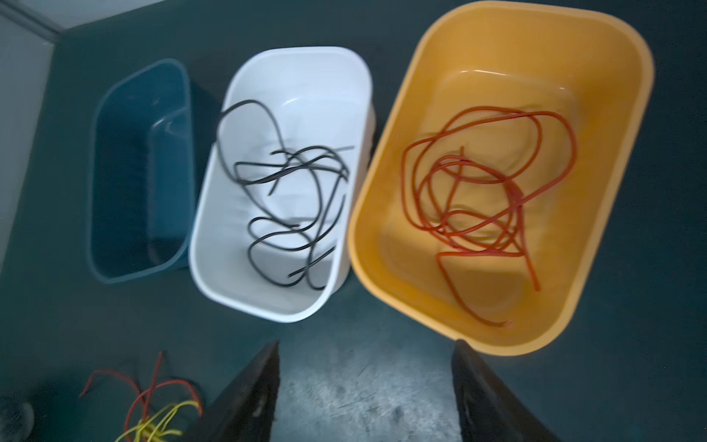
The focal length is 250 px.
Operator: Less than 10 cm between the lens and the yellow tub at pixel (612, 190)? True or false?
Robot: False
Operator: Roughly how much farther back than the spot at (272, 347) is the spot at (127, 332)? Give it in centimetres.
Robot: Approximately 26.3 cm.
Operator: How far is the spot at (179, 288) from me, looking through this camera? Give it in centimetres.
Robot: About 33.3 cm from the camera.
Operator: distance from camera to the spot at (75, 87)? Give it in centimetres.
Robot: That's 47.3 cm.
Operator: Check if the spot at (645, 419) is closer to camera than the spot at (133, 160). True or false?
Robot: True
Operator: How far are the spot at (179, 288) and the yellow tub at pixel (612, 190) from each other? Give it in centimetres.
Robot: Approximately 45.9 cm.
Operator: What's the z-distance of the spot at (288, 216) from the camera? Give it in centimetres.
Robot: Around 29.8 cm.
